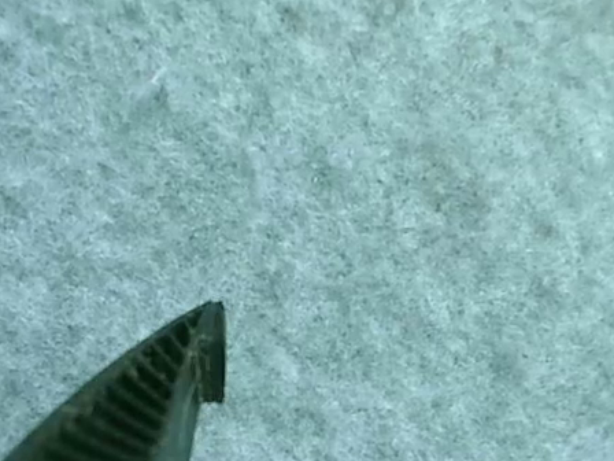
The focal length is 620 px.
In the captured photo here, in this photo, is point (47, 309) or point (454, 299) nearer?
point (47, 309)

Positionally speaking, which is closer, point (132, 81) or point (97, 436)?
point (97, 436)

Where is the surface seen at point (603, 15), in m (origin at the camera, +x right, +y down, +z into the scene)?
(0.088, -0.064, 0.187)

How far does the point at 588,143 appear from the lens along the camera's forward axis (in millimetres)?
189

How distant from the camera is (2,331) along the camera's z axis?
6.17 inches

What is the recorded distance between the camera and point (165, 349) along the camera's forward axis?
11.2 centimetres

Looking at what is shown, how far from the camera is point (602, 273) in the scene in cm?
19.4

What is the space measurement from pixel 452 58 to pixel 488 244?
2.16 inches

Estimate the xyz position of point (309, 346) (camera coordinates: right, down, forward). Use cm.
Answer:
(0.1, 3.2, 17.5)

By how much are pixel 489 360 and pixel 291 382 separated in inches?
2.35

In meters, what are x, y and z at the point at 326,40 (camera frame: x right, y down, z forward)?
(0.005, -0.052, 0.169)

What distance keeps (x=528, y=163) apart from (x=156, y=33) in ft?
0.368

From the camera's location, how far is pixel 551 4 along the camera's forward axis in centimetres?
18.3

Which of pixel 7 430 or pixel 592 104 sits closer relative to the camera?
pixel 7 430

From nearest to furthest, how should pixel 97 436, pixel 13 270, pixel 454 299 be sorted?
pixel 97 436, pixel 13 270, pixel 454 299

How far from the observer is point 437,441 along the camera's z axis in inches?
7.32

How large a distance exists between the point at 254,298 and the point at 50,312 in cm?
5.4

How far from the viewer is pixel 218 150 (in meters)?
0.165

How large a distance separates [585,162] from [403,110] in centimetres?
5.9

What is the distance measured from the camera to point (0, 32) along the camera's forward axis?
0.150 m

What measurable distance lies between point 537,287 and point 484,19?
0.262ft

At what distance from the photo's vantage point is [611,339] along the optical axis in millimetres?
196

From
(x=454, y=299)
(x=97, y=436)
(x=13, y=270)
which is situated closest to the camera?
(x=97, y=436)
